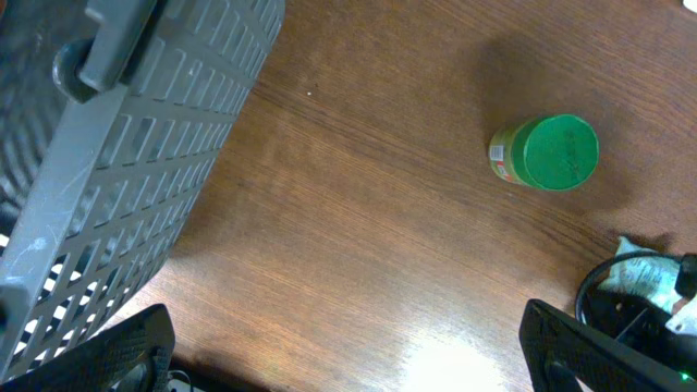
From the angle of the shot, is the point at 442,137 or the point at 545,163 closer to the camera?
the point at 545,163

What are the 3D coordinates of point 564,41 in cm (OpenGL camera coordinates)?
(22.8, 16.5, -37.2)

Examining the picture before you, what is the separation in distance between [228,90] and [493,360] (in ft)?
1.34

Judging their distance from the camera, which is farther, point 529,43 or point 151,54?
point 529,43

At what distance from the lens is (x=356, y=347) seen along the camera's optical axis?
41.7 centimetres

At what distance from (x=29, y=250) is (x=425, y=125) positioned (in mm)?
337

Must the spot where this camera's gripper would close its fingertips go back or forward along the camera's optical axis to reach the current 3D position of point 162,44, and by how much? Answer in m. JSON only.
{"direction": "forward", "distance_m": 0.062}

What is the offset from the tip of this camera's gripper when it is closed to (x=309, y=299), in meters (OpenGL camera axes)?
(-0.046, -0.086, -0.316)

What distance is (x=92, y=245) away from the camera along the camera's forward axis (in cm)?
20.0

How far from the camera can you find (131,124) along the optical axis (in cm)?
16.8

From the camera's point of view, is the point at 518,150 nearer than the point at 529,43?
Yes

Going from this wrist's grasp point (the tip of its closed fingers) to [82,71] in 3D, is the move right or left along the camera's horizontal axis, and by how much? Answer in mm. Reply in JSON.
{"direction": "left", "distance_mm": 95}

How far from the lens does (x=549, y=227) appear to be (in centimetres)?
39.5

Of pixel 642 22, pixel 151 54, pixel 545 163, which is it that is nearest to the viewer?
pixel 151 54

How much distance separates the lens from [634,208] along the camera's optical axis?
0.39 meters

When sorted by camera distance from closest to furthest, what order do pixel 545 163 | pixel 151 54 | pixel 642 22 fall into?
pixel 151 54 < pixel 545 163 < pixel 642 22

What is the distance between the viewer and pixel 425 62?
378 mm

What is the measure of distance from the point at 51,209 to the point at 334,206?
0.885ft

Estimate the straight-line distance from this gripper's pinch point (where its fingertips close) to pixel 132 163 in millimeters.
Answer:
159

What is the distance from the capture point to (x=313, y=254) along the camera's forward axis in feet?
1.33

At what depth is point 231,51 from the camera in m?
0.25

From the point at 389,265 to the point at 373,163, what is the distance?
0.12 metres

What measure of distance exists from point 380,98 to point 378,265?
0.19 m

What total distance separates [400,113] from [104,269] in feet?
0.98

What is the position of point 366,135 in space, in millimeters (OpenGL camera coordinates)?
(17, 67, -387)

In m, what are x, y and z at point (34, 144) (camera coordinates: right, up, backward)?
(-0.340, 0.057, -0.376)

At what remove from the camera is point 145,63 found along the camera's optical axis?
5.96 inches
